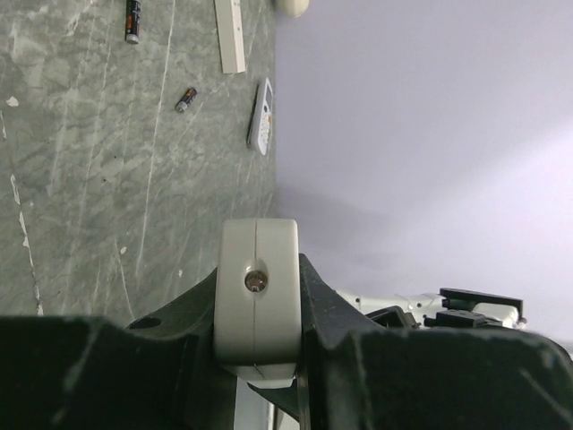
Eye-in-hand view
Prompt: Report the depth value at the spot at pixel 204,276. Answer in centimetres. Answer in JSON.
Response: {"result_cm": 47.0}

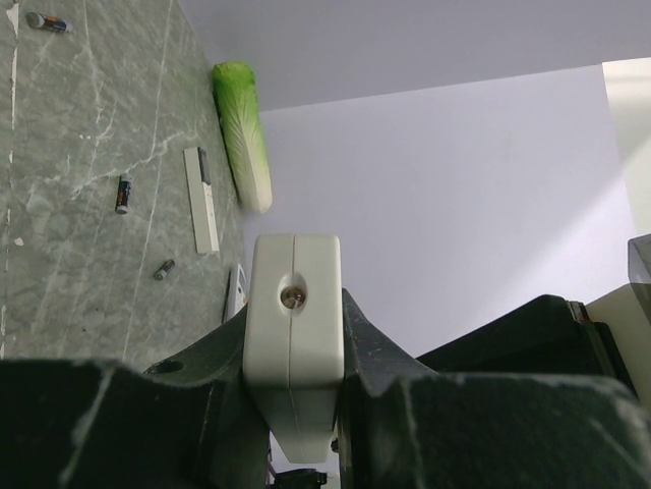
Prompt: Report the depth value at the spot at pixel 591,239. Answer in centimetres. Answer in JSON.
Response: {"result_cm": 87.1}

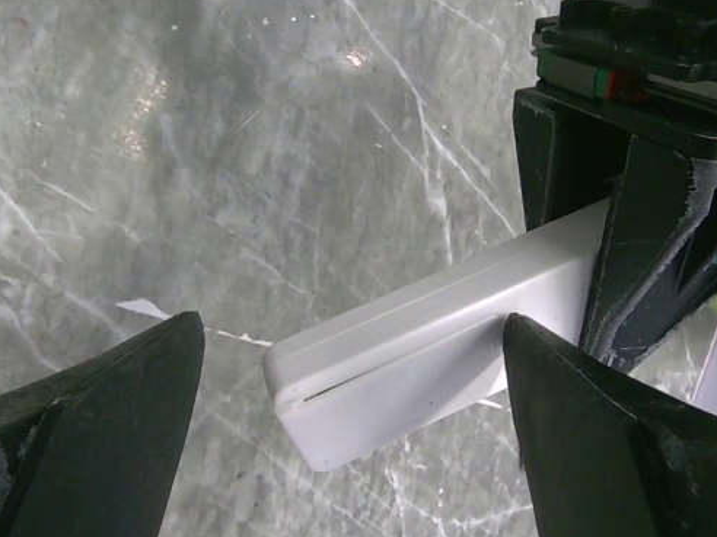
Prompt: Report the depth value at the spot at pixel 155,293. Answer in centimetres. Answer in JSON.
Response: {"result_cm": 26.9}

